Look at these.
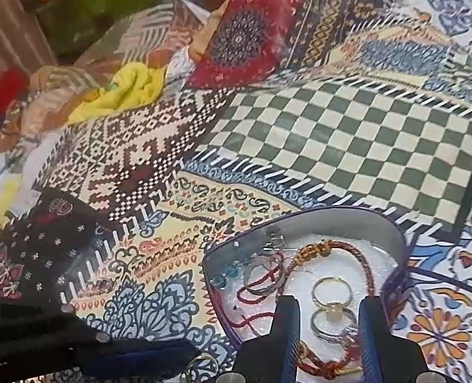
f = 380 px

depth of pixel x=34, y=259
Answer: 271 mm
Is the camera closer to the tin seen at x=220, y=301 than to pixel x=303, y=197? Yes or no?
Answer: yes
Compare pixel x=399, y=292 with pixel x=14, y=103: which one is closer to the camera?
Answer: pixel x=399, y=292
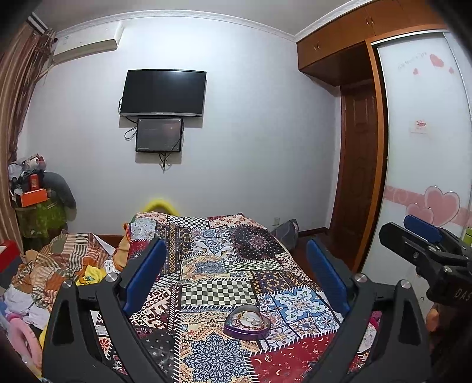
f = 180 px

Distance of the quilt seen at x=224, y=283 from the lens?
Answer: 481 mm
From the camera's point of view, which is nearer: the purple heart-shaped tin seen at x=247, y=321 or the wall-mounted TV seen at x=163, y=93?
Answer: the purple heart-shaped tin
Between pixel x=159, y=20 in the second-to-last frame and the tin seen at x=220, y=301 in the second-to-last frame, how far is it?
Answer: 1062 mm
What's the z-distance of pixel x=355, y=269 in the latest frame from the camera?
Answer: 1109 mm
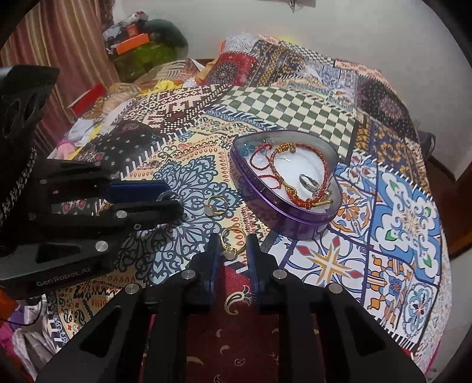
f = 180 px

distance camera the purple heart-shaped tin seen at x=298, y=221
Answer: 114 mm
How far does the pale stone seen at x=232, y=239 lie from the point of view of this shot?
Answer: 129 mm
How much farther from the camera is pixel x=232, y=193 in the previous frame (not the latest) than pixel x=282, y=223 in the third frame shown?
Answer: 1621 mm
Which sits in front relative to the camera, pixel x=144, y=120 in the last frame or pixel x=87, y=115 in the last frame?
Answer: pixel x=144, y=120 in the last frame
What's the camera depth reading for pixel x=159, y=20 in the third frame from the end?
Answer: 1048 mm
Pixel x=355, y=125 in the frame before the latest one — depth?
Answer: 1736 mm
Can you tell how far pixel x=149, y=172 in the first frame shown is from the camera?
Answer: 321 mm
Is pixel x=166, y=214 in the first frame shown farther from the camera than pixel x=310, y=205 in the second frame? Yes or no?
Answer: no
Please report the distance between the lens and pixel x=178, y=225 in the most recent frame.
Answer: 139 mm
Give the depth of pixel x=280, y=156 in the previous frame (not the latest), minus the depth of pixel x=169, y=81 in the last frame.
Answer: 1274 mm
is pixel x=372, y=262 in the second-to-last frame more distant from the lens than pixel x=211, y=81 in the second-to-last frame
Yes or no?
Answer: no
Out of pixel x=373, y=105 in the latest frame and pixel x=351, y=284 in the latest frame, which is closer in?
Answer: pixel x=351, y=284 in the latest frame
